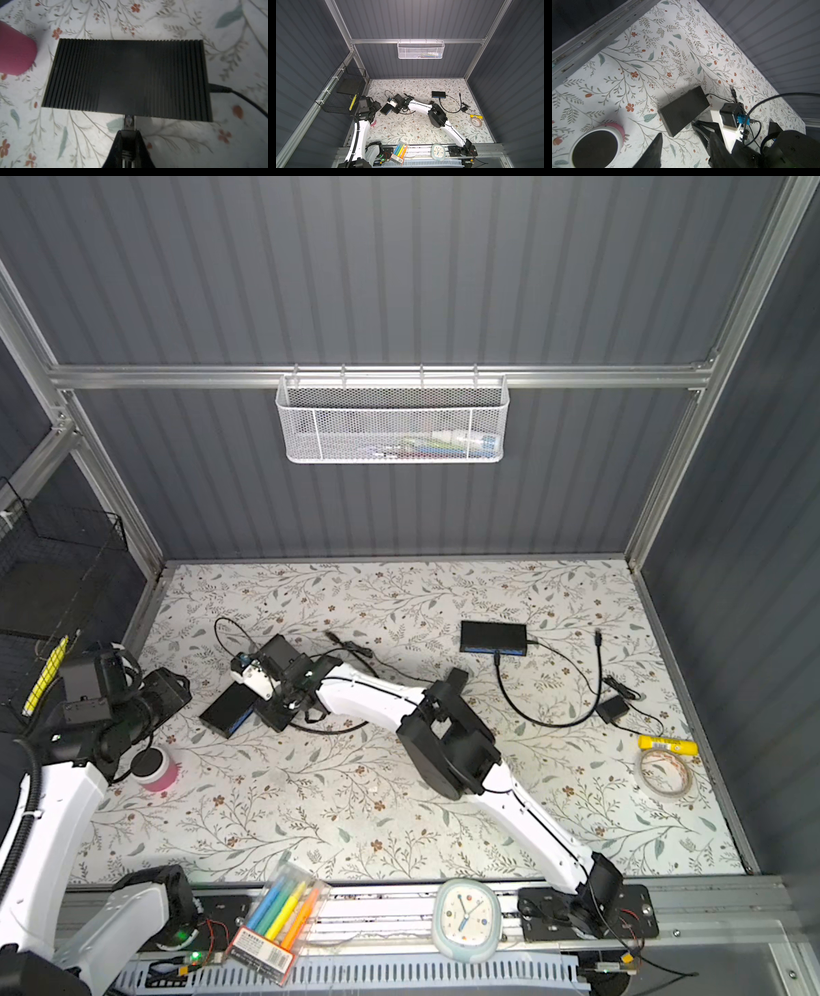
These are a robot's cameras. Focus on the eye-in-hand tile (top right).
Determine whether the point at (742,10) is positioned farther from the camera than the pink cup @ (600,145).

Yes.

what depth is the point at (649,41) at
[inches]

10.8 in.

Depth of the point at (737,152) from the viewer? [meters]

0.187 m.

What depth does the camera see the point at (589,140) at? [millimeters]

141 mm.

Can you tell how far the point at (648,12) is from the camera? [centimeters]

29.0 cm.

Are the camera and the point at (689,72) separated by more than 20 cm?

Yes.

